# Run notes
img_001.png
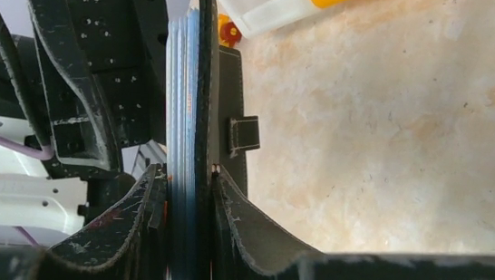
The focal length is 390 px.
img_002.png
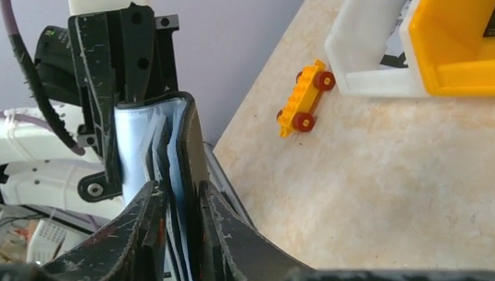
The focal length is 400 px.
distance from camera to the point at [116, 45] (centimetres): 25.6
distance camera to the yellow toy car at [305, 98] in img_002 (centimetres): 56.8
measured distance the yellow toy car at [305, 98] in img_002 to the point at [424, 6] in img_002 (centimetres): 22.4
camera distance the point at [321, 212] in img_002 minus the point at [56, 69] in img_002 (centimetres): 15.3
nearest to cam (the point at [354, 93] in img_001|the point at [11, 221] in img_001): point at [354, 93] in img_001
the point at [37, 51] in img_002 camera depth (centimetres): 32.7
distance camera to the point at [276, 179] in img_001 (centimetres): 40.5
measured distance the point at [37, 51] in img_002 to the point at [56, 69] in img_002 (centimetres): 2.4
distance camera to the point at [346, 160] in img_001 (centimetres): 33.1
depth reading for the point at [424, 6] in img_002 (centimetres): 36.5
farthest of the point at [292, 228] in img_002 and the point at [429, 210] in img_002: point at [292, 228] in img_002
